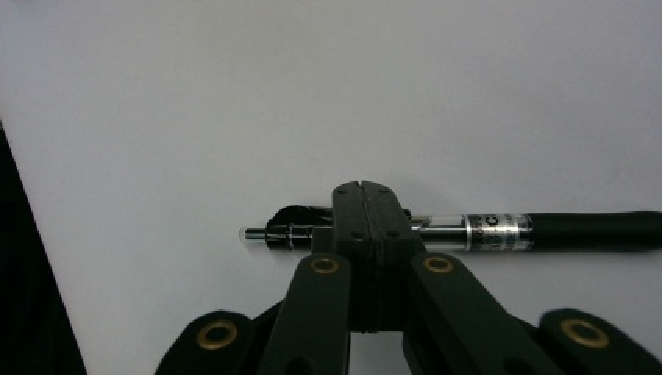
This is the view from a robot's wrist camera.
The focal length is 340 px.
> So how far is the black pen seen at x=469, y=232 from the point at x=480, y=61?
That's roughly 8.3 centimeters.
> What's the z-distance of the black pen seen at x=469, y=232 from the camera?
I'd say 9.8 centimeters.
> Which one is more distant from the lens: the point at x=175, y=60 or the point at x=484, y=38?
I'd go with the point at x=175, y=60.
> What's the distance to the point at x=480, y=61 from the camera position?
About 14.2 centimeters.
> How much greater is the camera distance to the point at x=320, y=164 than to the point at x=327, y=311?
7.6 centimeters behind.
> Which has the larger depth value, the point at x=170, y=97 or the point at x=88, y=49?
I think the point at x=88, y=49.
